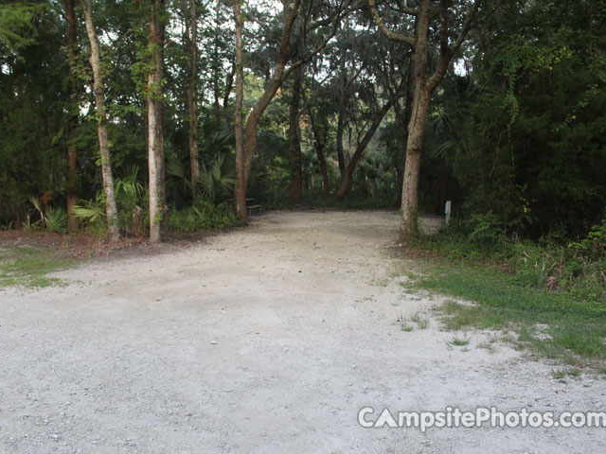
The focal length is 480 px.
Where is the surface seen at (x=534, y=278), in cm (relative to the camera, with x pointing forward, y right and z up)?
(661, 315, -70)

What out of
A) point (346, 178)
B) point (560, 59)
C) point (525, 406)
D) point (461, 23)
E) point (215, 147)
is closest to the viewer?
point (525, 406)

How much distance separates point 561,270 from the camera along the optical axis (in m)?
6.64

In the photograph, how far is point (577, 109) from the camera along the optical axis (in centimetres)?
752

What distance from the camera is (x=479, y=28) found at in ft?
33.4

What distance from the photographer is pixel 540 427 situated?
9.51 ft

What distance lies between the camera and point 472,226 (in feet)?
32.8

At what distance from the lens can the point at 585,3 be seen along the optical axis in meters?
8.24

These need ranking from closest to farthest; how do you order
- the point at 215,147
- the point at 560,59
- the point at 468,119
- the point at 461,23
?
the point at 560,59
the point at 468,119
the point at 461,23
the point at 215,147

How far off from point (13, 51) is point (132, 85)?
3380 millimetres

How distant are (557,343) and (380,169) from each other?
67.6ft

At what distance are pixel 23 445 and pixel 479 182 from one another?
27.5ft

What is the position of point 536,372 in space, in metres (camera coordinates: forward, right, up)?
(3.69, 1.77, -1.11)

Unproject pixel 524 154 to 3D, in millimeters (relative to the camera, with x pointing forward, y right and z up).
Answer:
(8217, 3747, 1229)

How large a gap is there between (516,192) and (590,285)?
2495 millimetres

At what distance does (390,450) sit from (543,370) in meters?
1.72

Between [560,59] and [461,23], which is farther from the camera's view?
[461,23]

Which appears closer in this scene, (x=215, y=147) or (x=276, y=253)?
(x=276, y=253)

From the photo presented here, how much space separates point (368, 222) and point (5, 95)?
10528 millimetres

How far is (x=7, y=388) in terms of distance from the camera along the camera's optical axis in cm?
338

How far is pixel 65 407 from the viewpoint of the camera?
311 centimetres

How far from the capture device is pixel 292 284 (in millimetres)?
6854

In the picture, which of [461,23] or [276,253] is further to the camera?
[461,23]
